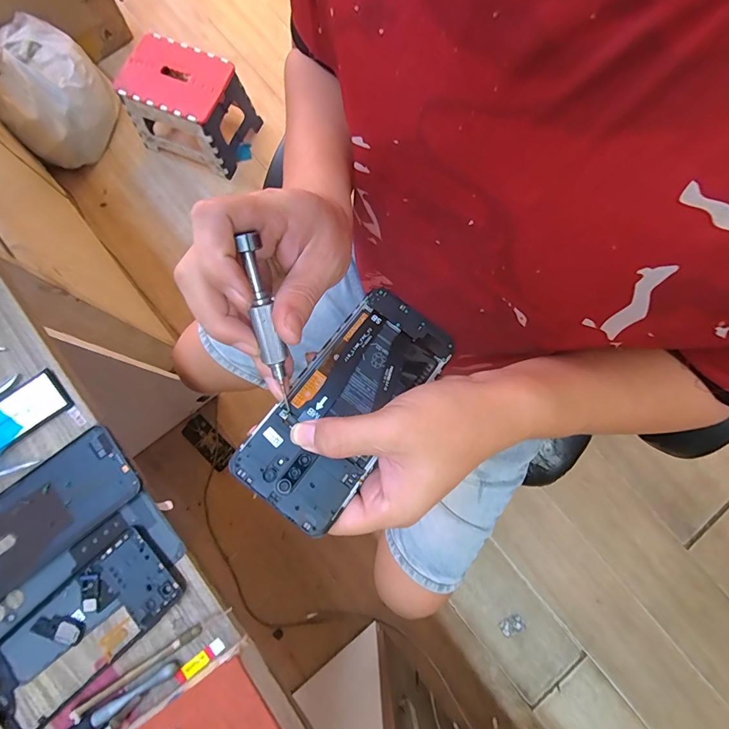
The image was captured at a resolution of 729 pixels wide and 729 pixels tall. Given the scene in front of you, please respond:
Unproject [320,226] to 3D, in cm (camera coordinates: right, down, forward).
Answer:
(-2.7, -8.5, 24.9)

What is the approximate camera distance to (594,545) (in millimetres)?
1053

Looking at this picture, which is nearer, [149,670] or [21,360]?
[149,670]

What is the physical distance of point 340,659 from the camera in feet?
3.17

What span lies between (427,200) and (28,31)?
1401mm

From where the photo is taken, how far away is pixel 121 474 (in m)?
0.36

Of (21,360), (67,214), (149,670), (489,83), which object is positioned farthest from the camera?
(67,214)

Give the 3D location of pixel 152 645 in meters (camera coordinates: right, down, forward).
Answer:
(-0.177, 0.234, 0.336)

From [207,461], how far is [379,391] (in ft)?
3.23

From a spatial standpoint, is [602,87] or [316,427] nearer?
[602,87]

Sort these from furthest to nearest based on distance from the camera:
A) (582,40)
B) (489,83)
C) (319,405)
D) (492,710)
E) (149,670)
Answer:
(492,710)
(149,670)
(319,405)
(489,83)
(582,40)

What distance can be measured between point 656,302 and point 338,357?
0.18 metres

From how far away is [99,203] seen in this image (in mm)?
1198

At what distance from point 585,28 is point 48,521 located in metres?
0.49

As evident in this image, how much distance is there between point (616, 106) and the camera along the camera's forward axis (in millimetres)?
171

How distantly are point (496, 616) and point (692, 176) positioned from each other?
3.661 ft

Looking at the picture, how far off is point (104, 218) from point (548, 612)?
5.352ft

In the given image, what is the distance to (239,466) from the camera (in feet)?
0.80

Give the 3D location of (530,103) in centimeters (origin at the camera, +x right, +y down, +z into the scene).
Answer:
(8.0, -12.5, 19.3)

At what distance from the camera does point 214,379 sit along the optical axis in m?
0.65

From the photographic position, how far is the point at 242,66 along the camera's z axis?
1.34 meters

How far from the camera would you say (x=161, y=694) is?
32.9cm

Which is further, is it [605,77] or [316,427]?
[316,427]
